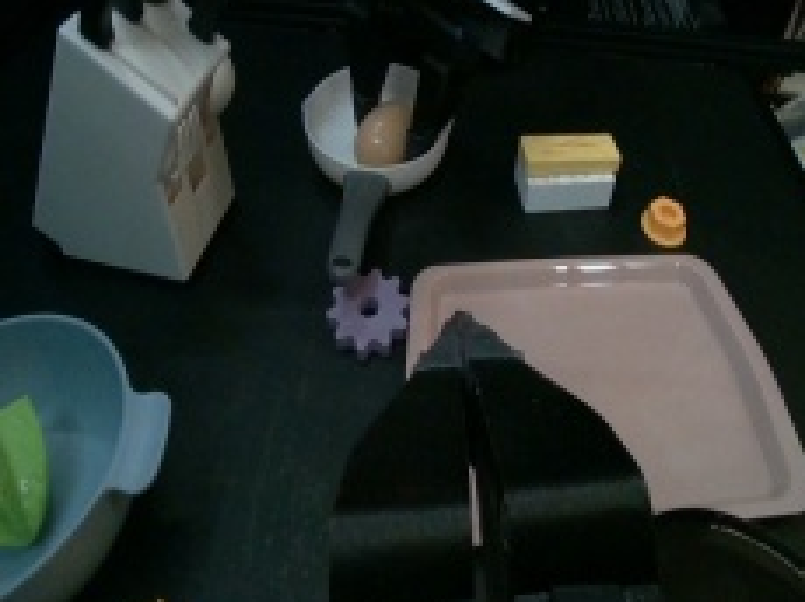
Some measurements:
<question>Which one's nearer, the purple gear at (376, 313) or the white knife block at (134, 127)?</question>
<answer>The white knife block.</answer>
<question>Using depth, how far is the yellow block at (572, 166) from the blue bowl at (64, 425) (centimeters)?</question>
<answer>33.5 cm.</answer>
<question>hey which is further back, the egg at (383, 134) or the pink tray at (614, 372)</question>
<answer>The egg.</answer>
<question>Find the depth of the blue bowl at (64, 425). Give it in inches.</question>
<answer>11.2 in.</answer>
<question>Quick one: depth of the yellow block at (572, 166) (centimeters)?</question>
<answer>40.1 cm.</answer>
